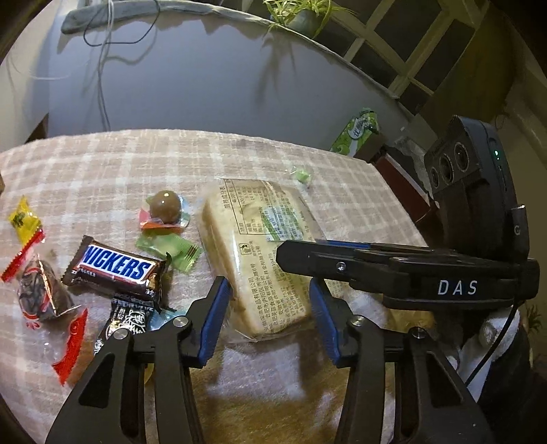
[request] If I'm looking through this camera, how far away is point (287, 75)?
[reply] 55.6 centimetres
[request] If I'm looking through this camera, how far away is point (92, 202)?
[reply] 12.9 centimetres
[request] If I'm looking through this camera, how far away is point (124, 182)?
[reply] 15.5 centimetres
[request] If I'm looking through this camera, how far away is point (295, 296)?
[reply] 12.5 centimetres
[request] If I'm looking through this camera, how far away is point (144, 177)?
[reply] 16.7 centimetres
[request] If I'm looking through this camera, how far away is point (342, 210)?
[reply] 26.0 centimetres
[request] Estimate how far from the lens point (227, 110) is.
[reply] 60.1 centimetres
